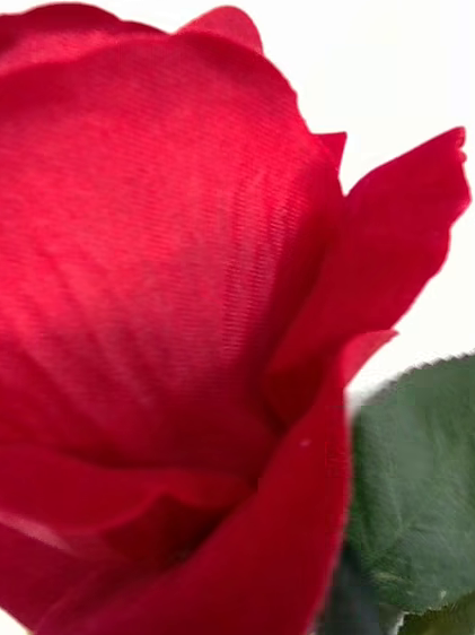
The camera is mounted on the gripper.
[request] What's the as-the-crow-flies distance from the spot at pixel <450, 350> to the spot at pixel <323, 51> (inches)?
[reply] 3.1
[request] Hey, which is nearer the camera, the spot at pixel <450, 350> or the spot at pixel <410, 584>?
[reply] spot at pixel <410, 584>
[request] What's the camera's distance to the spot at pixel <252, 6> (inches)?
[reply] 3.9
